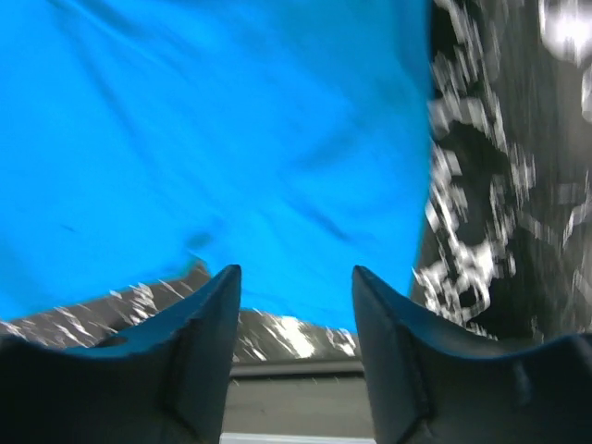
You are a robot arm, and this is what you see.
Input: Taking depth into account, what's the distance between the surface at [257, 80] and the surface at [339, 61]? Reply in plain English.
Output: My estimate is 54mm.
Input: Is the gap between the camera and the surface at [389, 333] smaller than 50mm? (Y/N)
Output: N
Input: Depth to the surface at [107, 349], please. Reply in plain English.
Output: It's about 68mm away.
Input: Which is further off, the surface at [257, 80] or the surface at [217, 159]? Reply in plain English.
Output: The surface at [217, 159] lies farther out.
Input: closest to cam between the surface at [553, 112] and the surface at [324, 413]? Reply in plain English.
Output: Looks like the surface at [553, 112].
Input: what's the real distance the surface at [324, 413] to the surface at [217, 159]
Reply in plain English.
Output: Around 336mm.
Input: Give me the depth of the surface at [339, 61]. Reply in plain English.
Output: About 212mm.
